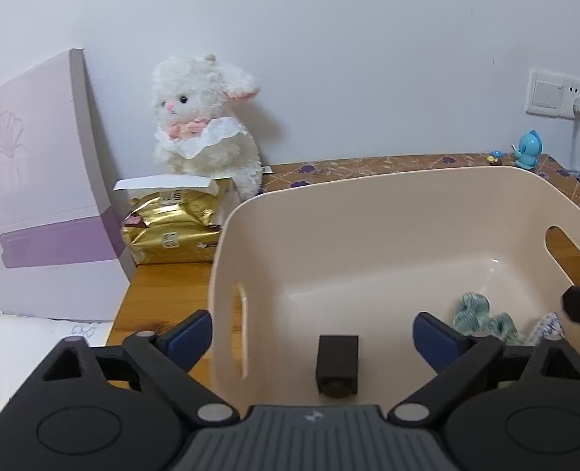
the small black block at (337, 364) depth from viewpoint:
0.23 m
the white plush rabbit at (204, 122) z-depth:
0.42 m
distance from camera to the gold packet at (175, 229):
0.38 m
